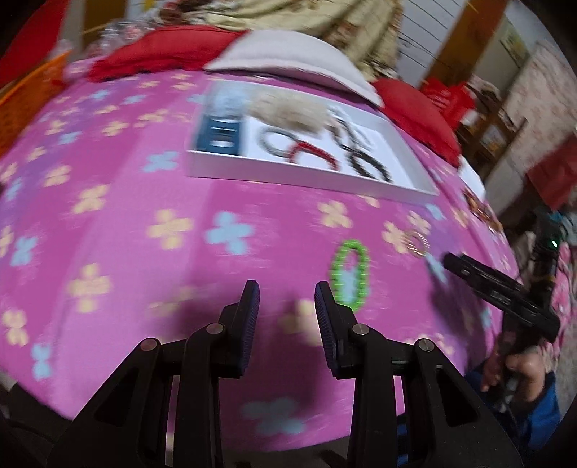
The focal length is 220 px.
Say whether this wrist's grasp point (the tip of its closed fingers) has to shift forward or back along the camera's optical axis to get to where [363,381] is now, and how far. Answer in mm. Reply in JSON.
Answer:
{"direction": "back", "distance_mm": 78}

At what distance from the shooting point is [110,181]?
174 mm

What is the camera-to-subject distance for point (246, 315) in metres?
0.09

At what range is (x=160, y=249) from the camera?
6.25 inches

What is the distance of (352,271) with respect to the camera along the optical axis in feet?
0.65

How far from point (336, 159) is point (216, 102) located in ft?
0.61

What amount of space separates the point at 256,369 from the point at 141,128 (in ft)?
1.01

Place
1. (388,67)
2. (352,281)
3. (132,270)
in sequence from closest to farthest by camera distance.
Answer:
(132,270)
(352,281)
(388,67)

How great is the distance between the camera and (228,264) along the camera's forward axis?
170 millimetres

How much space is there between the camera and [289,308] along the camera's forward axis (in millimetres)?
165

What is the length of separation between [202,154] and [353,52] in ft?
3.49

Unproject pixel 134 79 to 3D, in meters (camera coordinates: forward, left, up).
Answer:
(0.303, 0.323, 0.336)

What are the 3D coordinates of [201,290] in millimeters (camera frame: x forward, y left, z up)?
(153, 62, -41)

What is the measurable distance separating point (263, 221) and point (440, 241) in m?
0.26

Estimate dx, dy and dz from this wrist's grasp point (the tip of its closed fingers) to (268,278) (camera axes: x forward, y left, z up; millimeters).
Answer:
(43, 13, 1)

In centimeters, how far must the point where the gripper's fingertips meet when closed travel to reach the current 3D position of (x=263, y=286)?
4.2

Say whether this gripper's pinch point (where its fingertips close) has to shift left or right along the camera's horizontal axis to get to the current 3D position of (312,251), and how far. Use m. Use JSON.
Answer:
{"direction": "right", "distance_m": 0.024}

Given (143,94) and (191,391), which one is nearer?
(191,391)

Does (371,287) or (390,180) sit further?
(390,180)

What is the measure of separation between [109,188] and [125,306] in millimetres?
125

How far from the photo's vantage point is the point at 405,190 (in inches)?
10.44

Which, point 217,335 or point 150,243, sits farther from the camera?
point 150,243

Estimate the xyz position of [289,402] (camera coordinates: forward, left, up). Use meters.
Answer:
(0.125, -0.003, -0.118)

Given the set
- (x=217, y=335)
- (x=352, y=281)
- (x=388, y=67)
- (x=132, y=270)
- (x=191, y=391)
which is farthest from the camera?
(x=388, y=67)

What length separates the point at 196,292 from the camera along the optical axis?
151 mm

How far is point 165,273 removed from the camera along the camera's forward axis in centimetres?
15.0

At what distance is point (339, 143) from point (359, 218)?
139 millimetres
